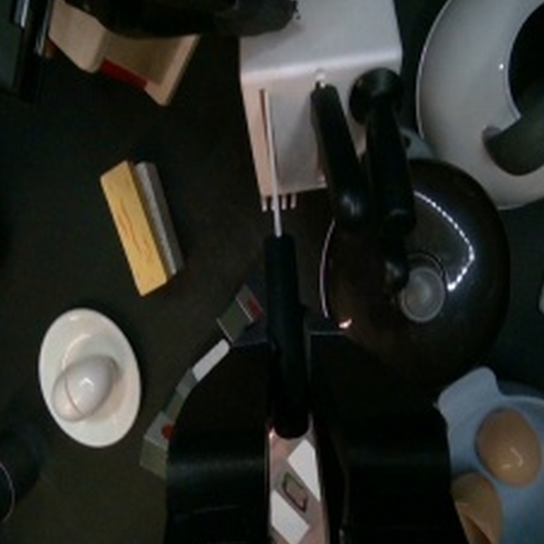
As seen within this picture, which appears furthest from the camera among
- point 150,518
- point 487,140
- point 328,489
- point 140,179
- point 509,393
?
point 150,518

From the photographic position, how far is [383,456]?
2.79 inches

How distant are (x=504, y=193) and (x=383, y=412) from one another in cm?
22.3

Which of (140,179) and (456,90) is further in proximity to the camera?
(140,179)

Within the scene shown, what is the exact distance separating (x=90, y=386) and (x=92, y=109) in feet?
0.584

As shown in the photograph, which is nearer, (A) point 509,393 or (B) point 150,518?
(A) point 509,393

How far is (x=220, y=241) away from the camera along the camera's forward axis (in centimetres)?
31.8

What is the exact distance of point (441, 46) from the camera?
0.250 meters

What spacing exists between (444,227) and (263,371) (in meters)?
0.173

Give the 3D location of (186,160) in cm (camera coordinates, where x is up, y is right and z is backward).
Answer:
(7.0, -7.1, -31.5)

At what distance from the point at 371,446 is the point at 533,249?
28.1 cm

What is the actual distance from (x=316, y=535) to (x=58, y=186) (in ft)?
1.084

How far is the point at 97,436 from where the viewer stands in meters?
0.350

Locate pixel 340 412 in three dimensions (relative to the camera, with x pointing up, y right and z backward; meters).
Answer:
(-0.022, 0.014, -0.077)

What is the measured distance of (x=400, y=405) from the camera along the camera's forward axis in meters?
0.078

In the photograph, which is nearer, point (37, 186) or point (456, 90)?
point (456, 90)

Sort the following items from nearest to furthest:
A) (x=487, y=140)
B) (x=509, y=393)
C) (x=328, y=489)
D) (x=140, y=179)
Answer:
(x=328, y=489) < (x=487, y=140) < (x=509, y=393) < (x=140, y=179)

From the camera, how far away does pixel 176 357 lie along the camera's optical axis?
33.6 cm

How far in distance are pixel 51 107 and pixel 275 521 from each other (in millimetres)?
329

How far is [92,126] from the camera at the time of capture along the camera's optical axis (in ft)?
1.068

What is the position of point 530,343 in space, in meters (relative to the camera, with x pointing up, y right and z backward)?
(-0.041, 0.201, -0.293)

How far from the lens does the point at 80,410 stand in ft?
1.024

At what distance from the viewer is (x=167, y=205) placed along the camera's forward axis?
0.321m
